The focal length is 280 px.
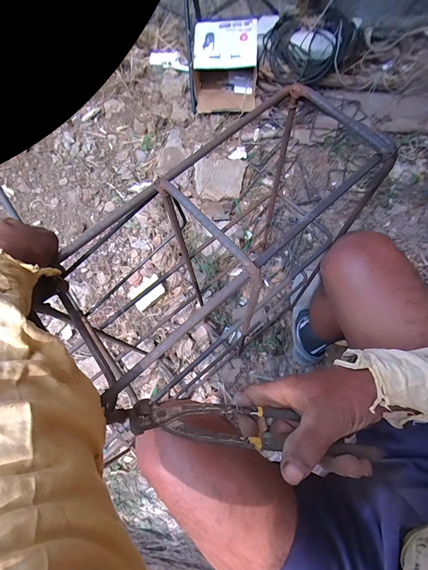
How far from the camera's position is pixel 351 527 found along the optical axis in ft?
1.110

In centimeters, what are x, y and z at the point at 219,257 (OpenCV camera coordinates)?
(1.8, -8.8, 87.4)

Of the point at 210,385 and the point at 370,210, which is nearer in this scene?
the point at 210,385

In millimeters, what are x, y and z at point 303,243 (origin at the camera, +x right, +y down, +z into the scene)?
(274, -127, 858)

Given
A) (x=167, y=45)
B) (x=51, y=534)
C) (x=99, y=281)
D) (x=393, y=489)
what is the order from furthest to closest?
(x=167, y=45)
(x=99, y=281)
(x=393, y=489)
(x=51, y=534)

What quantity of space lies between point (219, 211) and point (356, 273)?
2.000ft

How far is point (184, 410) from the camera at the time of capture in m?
0.263

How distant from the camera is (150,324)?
817 millimetres

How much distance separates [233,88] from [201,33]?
19.2 centimetres

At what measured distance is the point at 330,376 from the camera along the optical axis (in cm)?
26.3

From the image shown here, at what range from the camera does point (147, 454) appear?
0.984 feet

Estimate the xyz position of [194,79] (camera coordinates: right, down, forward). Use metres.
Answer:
(-0.070, -0.736, 1.001)

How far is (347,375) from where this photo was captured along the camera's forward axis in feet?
0.846

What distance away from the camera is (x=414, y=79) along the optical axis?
0.964 m

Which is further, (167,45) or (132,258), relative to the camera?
(167,45)

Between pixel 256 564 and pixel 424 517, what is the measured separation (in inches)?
7.48

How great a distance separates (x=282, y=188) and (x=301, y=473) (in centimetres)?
86.5

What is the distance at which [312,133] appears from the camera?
973 mm

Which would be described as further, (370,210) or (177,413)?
(370,210)

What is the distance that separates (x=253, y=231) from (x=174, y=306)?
345 millimetres

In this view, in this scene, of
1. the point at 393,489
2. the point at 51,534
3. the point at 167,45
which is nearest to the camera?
the point at 51,534

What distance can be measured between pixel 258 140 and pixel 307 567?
3.570 ft

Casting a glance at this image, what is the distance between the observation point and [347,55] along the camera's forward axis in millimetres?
973
